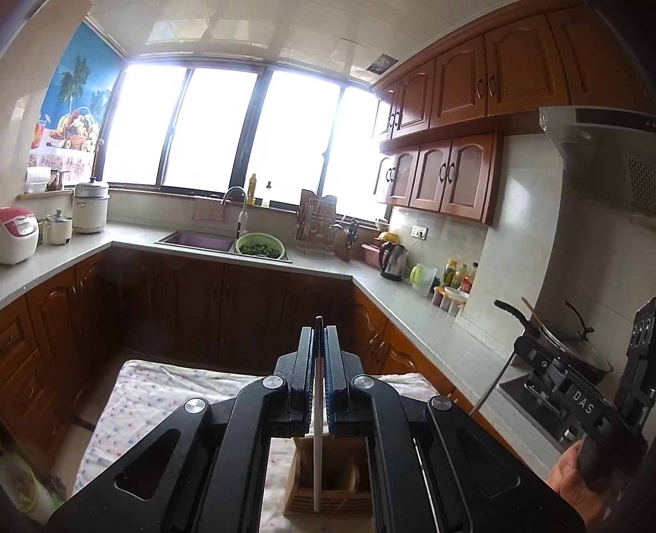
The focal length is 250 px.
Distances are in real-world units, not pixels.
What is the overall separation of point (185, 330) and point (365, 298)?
3.460 feet

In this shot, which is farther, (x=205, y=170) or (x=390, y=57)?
(x=205, y=170)

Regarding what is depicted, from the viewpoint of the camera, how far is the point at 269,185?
1.779m

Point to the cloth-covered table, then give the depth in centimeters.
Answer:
(172,394), 41.7 centimeters

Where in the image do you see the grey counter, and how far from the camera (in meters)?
[410,295], 1.307 meters

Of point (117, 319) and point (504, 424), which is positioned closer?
point (504, 424)

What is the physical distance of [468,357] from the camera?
71.9 centimetres

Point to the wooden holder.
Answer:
(328, 496)

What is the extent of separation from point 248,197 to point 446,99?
1437mm

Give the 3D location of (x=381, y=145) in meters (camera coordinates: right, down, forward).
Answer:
(0.489, -0.920, 1.681)

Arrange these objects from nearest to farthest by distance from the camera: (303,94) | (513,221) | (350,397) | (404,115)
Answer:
(350,397) < (513,221) < (404,115) < (303,94)

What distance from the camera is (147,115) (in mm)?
1496

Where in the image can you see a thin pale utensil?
[317,431]

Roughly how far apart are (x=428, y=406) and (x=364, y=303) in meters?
1.225

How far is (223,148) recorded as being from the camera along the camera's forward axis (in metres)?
1.779

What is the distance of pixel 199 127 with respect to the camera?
1.678 meters

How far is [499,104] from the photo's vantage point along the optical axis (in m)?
0.626

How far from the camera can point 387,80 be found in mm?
1492

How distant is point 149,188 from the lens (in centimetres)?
166.1

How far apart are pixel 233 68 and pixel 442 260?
2.192m

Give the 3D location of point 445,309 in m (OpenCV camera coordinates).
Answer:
(0.657, 0.203, 1.154)
